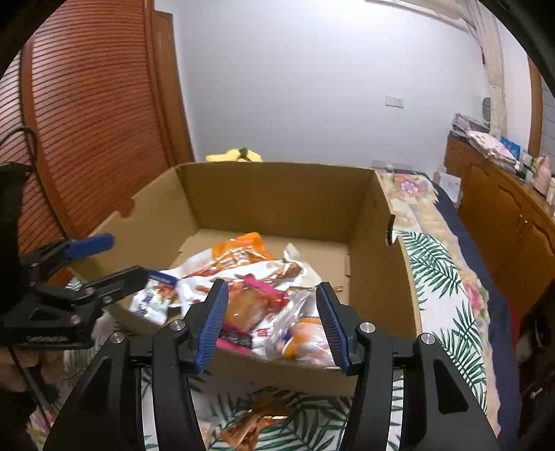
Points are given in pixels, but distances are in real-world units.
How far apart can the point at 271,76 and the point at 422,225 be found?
1632mm

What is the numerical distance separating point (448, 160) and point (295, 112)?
4.945 ft

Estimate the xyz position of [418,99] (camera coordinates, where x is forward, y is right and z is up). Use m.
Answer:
(1.252, 1.269, 1.130)

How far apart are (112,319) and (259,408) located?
0.238 metres

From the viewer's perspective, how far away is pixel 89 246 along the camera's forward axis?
0.519 ft

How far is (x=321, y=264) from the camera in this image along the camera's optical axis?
289 millimetres

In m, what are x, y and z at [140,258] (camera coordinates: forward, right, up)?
(0.253, -0.181, -0.040)

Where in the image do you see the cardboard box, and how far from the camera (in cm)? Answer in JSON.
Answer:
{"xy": [278, 197], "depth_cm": 30.3}

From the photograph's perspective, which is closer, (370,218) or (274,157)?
(370,218)

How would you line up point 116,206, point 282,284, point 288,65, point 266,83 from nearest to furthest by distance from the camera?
point 282,284, point 116,206, point 288,65, point 266,83

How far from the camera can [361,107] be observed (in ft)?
4.868

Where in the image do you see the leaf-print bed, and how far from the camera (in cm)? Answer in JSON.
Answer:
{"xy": [436, 271], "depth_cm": 24.9}

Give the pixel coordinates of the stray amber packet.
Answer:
(256, 427)

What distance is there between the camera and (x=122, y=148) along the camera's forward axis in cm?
72.2

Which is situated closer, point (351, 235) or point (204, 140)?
point (351, 235)

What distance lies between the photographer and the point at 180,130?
1.790 m

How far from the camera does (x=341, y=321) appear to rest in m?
0.080

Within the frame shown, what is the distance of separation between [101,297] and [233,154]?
37.48 inches

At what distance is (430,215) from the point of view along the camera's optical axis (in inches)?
30.86

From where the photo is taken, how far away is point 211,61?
146.2cm
